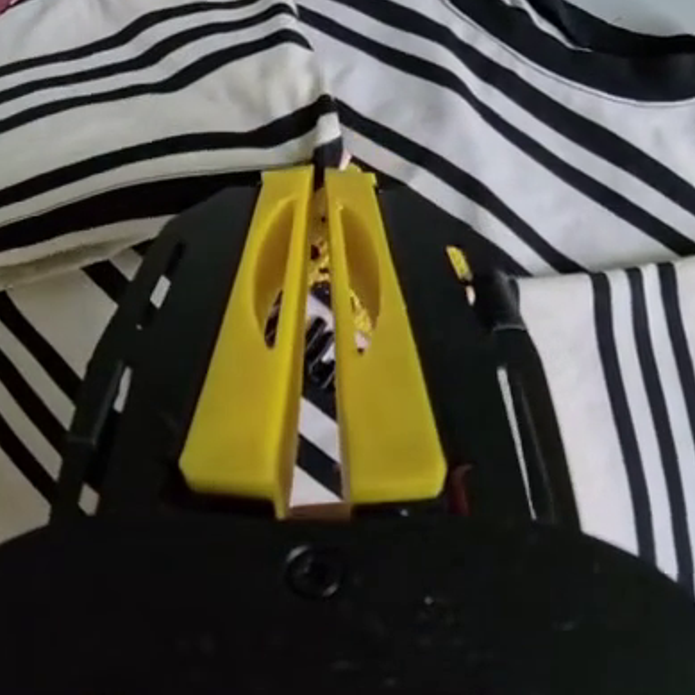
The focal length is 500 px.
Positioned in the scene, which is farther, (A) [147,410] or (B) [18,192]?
(B) [18,192]

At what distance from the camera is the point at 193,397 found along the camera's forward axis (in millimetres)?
73

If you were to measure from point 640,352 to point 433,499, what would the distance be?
5.75 inches

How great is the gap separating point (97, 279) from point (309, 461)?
0.333ft

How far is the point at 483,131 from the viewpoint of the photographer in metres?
0.183

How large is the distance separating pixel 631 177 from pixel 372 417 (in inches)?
7.10

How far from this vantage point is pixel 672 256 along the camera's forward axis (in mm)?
185

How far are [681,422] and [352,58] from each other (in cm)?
20.4

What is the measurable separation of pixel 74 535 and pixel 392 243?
0.233 feet

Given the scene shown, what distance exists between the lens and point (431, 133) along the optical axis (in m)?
0.183

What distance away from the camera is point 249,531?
0.188ft

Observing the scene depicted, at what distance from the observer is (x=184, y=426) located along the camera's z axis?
0.071m

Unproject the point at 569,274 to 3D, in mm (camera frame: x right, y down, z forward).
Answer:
(85, -24, 182)

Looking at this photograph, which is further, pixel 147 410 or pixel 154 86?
pixel 154 86

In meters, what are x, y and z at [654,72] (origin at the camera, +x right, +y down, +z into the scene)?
(0.147, -0.116, 0.184)

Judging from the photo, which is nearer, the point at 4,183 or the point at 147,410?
the point at 147,410

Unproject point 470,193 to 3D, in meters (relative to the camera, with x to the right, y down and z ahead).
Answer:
(0.047, -0.055, 0.178)

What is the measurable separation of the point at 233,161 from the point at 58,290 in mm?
84

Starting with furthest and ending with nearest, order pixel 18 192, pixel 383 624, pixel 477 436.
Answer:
pixel 18 192
pixel 477 436
pixel 383 624

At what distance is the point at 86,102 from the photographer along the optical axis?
0.577ft

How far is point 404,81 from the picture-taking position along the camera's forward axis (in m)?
0.188

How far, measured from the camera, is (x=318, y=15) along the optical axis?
197mm

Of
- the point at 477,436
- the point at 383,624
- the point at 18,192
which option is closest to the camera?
the point at 383,624
